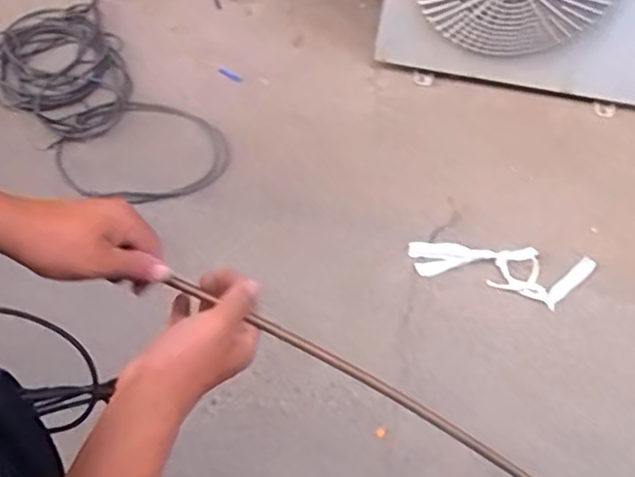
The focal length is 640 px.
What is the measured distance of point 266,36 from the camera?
7.509 feet

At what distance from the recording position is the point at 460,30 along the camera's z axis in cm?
197.4

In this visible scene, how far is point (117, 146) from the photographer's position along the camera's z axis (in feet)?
6.365

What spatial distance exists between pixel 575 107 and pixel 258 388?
4.712 feet

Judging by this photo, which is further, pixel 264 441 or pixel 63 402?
pixel 264 441

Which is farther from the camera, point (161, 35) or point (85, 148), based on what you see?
point (161, 35)

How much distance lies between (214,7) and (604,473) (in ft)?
6.316

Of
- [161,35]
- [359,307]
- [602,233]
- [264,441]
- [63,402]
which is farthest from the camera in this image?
[161,35]

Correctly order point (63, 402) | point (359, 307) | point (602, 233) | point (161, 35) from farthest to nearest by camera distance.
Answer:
1. point (161, 35)
2. point (602, 233)
3. point (359, 307)
4. point (63, 402)

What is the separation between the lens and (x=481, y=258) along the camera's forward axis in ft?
5.761

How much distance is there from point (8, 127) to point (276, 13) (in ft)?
3.333

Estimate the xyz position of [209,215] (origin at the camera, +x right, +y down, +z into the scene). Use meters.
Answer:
(-0.300, -0.065, 1.788)

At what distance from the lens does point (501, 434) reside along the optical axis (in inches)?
58.72

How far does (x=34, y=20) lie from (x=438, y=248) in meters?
1.580

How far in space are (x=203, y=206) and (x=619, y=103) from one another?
1379 mm

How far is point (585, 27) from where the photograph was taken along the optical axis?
187.1 centimetres

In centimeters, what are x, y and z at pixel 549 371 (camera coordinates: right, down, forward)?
(56.7, 32.4, 157.9)

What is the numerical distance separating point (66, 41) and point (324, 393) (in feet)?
4.870

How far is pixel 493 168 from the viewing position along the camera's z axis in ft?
6.620

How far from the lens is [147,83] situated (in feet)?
6.884

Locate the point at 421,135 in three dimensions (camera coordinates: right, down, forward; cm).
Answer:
(33.3, -32.9, 205.8)

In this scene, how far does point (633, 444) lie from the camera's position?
1473 millimetres

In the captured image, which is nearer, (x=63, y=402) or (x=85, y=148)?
(x=63, y=402)
